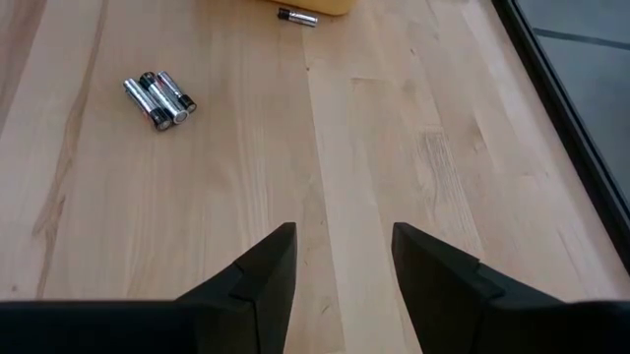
Give me the in-plane correction for aiming the gripper at the small dark battery seen at column 152, row 109. Answer: Left 141 millimetres and up 19 millimetres
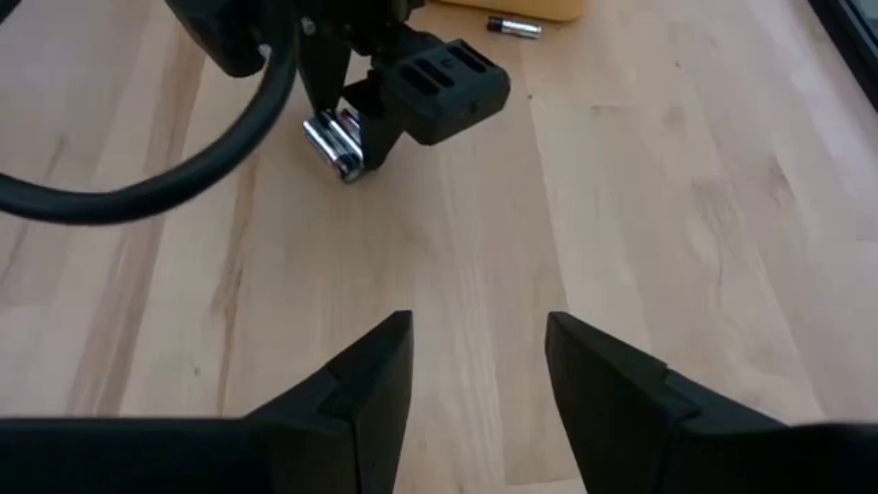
Give me the in-plane correction for aiming the gripper at the small dark battery seen at column 508, row 26. Answer: Right 43 millimetres and up 99 millimetres
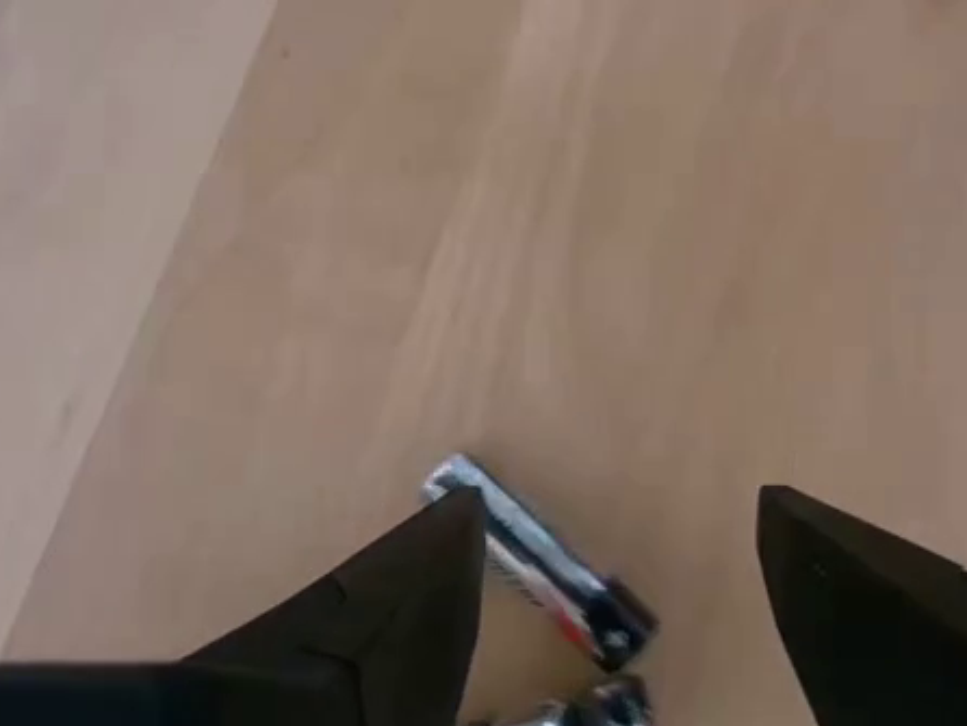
Give me the in-plane correction for aiming the gripper at the silvery Energizer battery seen at column 606, row 618. Answer: Left 2 millimetres and down 25 millimetres
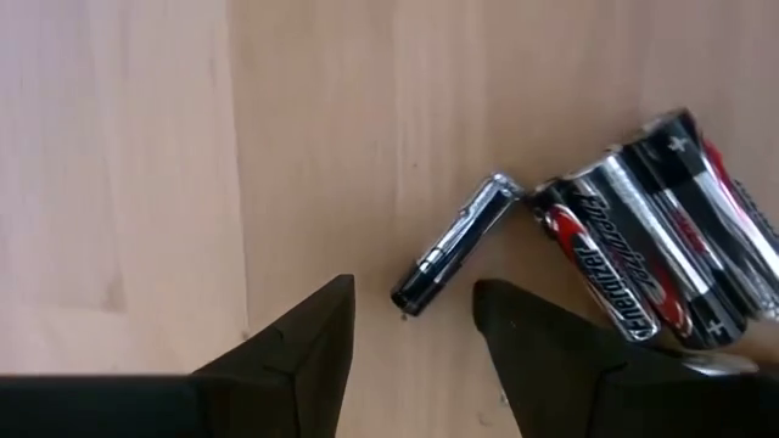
Give me the in-plane correction for aiming the gripper at the silver-and-black Energizer AA battery seen at column 721, row 220. Answer: Right 52 millimetres and up 31 millimetres
